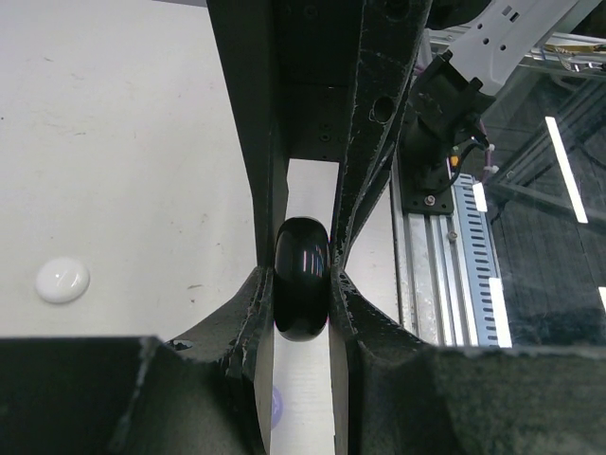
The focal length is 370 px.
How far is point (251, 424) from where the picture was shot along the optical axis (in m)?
0.07

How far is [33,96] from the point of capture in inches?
19.80

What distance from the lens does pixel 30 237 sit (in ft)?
1.37

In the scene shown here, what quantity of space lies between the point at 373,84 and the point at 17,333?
0.42m

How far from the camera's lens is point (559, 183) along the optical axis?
551 mm

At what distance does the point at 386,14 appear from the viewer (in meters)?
0.12

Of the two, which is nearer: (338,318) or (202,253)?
(338,318)

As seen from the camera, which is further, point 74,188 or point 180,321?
point 74,188

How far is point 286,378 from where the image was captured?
1.258 ft

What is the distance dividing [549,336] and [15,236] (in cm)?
63.4

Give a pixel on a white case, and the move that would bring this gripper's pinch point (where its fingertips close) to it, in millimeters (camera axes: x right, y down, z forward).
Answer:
(62, 281), offset (-250, 34, 233)

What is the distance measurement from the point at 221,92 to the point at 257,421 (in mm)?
540

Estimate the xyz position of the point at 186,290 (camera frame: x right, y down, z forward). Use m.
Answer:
(-0.130, 0.066, 0.411)

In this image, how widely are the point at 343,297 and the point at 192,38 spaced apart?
24.05 inches

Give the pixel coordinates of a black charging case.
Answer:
(303, 274)

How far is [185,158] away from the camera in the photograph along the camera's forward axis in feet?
1.60

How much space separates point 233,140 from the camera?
508 mm

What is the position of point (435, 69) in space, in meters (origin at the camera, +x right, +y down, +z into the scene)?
(0.147, -0.181, 0.412)

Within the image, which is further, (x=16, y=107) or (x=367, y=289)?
(x=16, y=107)
